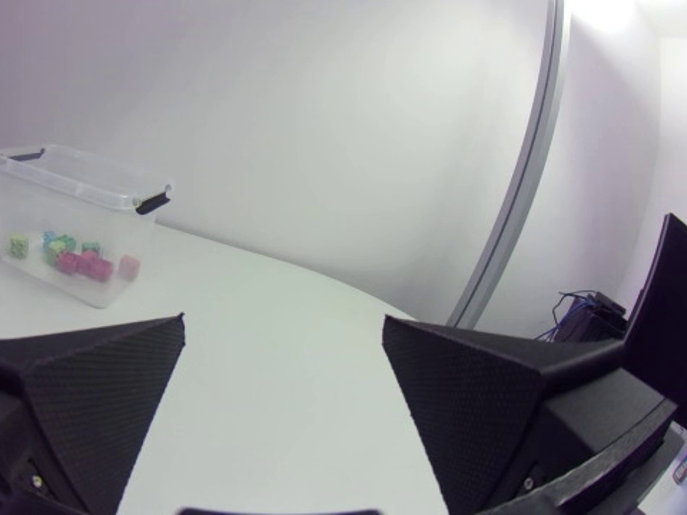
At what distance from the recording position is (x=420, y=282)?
968 millimetres

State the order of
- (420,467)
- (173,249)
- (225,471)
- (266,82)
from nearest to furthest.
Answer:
(225,471)
(420,467)
(173,249)
(266,82)

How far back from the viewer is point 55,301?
12.35 inches

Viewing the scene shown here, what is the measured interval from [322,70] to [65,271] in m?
0.687

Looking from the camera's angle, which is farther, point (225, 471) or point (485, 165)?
point (485, 165)

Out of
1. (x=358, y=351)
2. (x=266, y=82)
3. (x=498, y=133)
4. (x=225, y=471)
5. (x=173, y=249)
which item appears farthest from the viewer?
(x=498, y=133)

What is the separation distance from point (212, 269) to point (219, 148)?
0.305 meters

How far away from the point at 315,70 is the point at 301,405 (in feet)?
2.311

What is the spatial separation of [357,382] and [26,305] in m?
0.487

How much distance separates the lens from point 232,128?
0.697 m

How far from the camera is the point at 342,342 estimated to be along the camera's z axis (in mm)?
562

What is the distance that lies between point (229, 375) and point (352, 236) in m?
0.560

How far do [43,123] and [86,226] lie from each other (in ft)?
2.113

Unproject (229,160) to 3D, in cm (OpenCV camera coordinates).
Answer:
(-26.9, -23.3, 72.5)

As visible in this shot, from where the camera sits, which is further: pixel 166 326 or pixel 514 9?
pixel 514 9

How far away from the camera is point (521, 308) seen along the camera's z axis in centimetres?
110.0

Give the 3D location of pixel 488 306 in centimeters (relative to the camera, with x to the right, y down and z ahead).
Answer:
(51.2, 17.3, 105.3)

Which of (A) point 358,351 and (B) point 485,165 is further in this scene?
(B) point 485,165

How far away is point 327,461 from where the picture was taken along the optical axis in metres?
0.306

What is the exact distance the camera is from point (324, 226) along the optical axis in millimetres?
840

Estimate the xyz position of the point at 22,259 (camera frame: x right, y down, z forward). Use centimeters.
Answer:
(-45.9, 1.1, 29.9)

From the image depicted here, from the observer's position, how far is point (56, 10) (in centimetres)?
41.8

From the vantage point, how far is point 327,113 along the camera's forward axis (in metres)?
0.734
